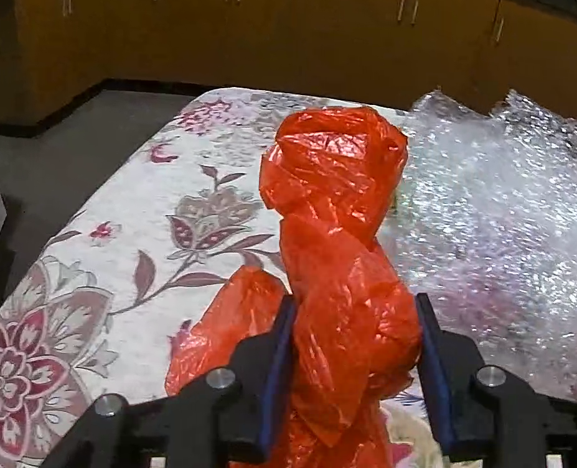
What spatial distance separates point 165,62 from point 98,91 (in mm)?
451

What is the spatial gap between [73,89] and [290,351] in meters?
1.986

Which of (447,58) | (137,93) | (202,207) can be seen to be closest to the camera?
(202,207)

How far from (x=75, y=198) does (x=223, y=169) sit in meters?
1.028

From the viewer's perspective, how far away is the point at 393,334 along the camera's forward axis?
0.092m

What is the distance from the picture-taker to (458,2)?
4.100 feet

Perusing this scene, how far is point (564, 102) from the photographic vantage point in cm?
137.4

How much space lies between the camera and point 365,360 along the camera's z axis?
9.0cm

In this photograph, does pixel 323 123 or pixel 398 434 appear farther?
pixel 398 434

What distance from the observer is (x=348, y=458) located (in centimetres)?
9.5

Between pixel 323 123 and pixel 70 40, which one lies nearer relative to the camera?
pixel 323 123

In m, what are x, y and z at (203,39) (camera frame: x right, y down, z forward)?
(-0.425, -0.885, 1.586)

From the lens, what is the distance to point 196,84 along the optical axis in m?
1.757

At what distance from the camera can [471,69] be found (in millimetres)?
1418

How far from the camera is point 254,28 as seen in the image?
1.513 metres

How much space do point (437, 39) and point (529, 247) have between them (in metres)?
1.514

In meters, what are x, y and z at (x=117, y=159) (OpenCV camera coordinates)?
(-0.650, -0.266, 1.321)

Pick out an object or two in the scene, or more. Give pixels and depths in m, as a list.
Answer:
- floral tablecloth (66, 304): 0.224 m
- crumpled orange plastic bag (340, 242): 0.108 m
